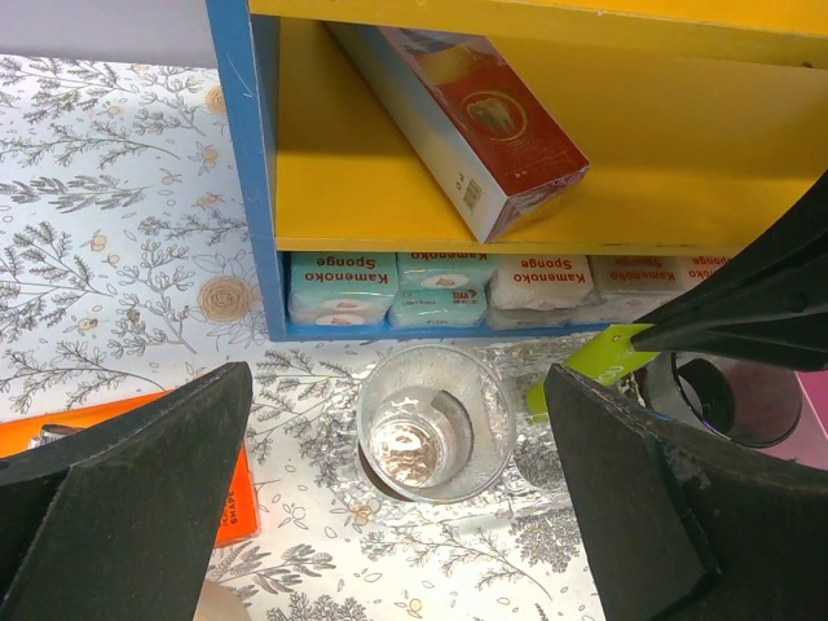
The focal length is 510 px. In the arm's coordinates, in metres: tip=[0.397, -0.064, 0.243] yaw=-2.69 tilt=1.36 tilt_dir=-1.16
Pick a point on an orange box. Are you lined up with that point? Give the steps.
Orange box: at (239, 518)
Spot straight below the gripper: (342, 489)
Gap right in the picture ~ -0.062 m
Gap up in the picture ~ -0.022 m
Picture right, in the arm's axes = (cos(yaw), sin(yaw)) = (cos(-2.69), sin(-2.69)) = (-0.900, -0.436)
Picture up, in the arm's axes = (-sin(yaw), cos(yaw)) = (0.436, -0.900)
Move = gap right * picture right + gap up * picture up = -0.062 * (-0.900, -0.436) + (-0.022) * (0.436, -0.900) = (0.046, 0.047) m
Target = tip + move = (0.397, -0.064) + (0.046, 0.047) = (0.443, -0.017) m
Distance to move = sqrt(0.046**2 + 0.047**2) = 0.066 m
Lined up (within 0.02 m)? 0.066 >= 0.02, so no
